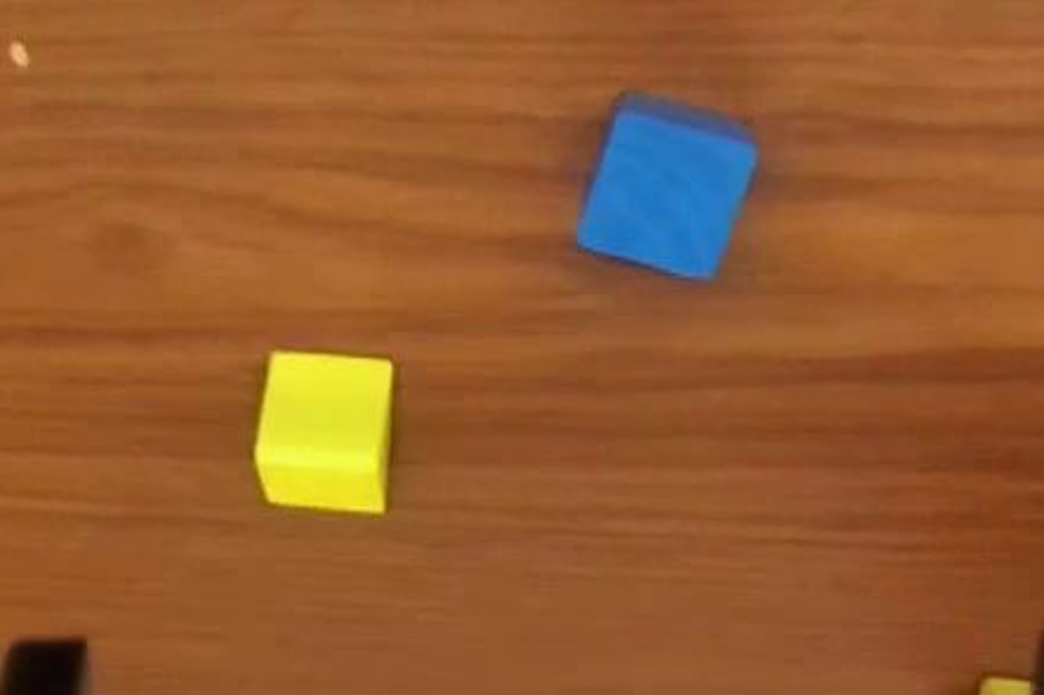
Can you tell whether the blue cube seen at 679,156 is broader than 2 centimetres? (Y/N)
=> Y.
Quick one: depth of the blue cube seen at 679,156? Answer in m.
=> About 0.362 metres from the camera.
